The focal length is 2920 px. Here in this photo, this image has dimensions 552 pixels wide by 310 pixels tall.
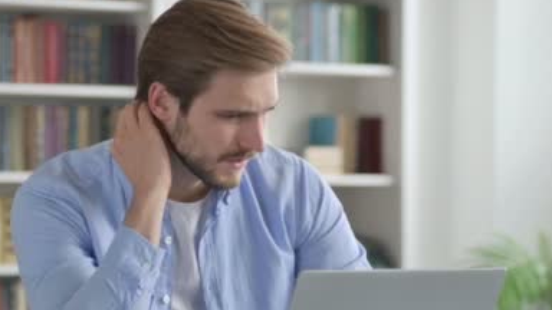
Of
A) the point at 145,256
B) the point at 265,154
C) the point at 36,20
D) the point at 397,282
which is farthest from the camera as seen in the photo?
the point at 36,20

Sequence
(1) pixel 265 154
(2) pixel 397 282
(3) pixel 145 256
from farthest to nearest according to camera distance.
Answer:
(1) pixel 265 154 → (3) pixel 145 256 → (2) pixel 397 282

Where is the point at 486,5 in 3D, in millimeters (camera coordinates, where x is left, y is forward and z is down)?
(-716, 9921, -511)

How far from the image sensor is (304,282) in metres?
3.51

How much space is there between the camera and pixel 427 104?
1007 cm

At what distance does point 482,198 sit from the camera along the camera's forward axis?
9.98m

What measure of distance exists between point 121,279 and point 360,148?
566 cm

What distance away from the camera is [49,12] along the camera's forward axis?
9382mm

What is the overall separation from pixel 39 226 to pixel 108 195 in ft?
0.95

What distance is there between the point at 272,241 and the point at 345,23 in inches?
192

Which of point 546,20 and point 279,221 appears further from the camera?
point 546,20

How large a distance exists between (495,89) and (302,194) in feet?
16.0

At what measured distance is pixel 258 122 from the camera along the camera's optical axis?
4.67 metres

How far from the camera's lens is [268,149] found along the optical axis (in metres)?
5.18

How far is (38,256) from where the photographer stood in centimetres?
442

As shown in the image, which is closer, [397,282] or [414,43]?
[397,282]

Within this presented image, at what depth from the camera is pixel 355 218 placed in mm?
10206

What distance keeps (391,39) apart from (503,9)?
0.40 m

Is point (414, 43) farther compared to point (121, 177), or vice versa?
point (414, 43)

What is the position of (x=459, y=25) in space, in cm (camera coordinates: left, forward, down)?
(-64, 1011, -45)

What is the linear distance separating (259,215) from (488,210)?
5025mm

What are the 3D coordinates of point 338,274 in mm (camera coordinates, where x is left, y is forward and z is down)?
(-76, 3560, 147)

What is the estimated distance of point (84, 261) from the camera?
4.42 metres
